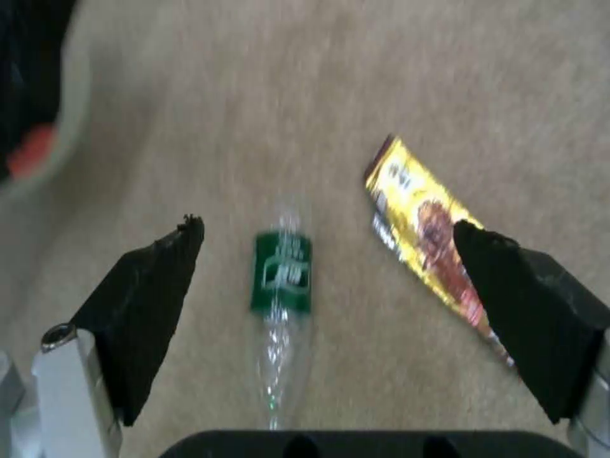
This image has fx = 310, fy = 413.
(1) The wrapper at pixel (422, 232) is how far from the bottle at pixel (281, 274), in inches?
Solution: About 5.9 in.
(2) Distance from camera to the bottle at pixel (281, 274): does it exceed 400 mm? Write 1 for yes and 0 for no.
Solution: 0
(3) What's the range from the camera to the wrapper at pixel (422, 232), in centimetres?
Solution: The camera is 31.4 cm from the wrapper at pixel (422, 232).
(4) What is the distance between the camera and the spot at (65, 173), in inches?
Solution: It's about 15.8 in away.
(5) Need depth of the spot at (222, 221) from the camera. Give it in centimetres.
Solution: About 35.7 cm from the camera.
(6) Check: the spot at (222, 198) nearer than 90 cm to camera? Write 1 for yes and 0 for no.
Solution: 1
